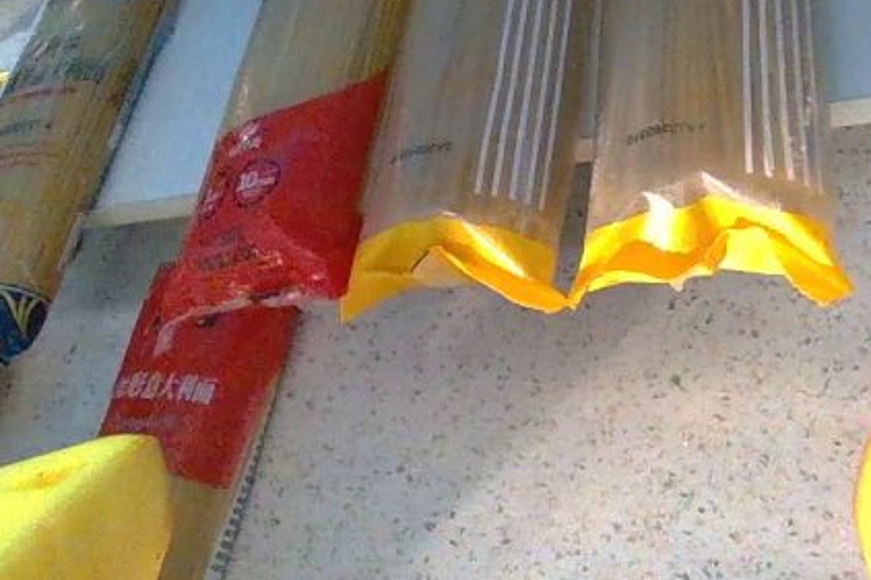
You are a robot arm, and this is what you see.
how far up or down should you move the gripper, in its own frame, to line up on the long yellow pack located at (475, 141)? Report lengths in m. Down 0.039 meters.
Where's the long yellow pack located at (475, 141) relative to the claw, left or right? Left.
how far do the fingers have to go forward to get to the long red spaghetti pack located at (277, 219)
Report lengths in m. 0.178 meters.
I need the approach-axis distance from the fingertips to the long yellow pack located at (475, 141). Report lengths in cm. 18.4 centimeters.
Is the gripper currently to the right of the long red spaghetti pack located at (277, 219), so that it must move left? Yes.
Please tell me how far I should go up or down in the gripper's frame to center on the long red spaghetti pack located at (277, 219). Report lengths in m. Down 0.067 meters.
